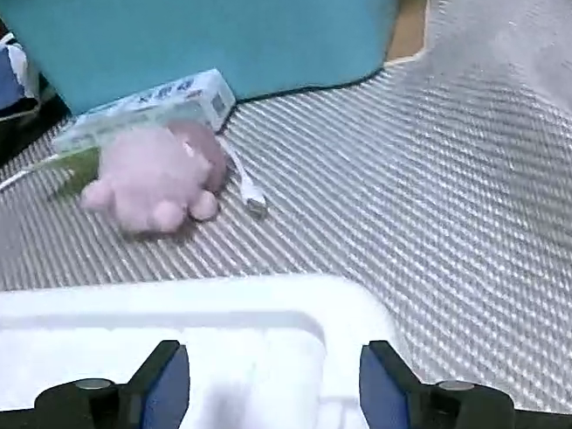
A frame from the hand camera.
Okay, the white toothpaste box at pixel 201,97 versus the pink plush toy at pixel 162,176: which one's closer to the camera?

Looks like the pink plush toy.

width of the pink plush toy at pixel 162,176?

It's about 2.3 inches across.

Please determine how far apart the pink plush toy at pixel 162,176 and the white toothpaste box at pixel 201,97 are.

3.2 inches

